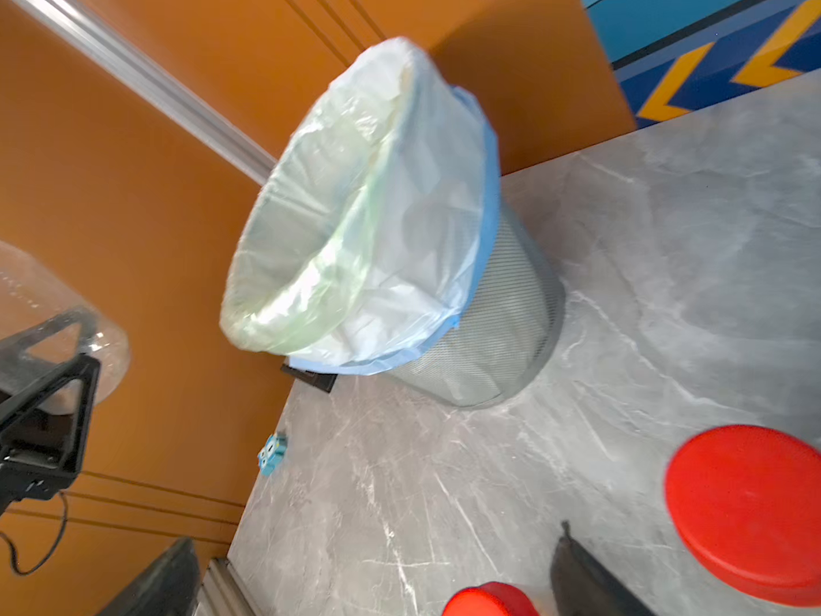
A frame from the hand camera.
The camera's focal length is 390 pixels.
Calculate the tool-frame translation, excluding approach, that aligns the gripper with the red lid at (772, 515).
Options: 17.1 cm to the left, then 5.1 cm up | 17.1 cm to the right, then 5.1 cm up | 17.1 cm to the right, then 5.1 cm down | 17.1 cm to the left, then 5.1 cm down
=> 17.1 cm to the right, then 5.1 cm down
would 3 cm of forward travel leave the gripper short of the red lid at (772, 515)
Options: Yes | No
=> Yes
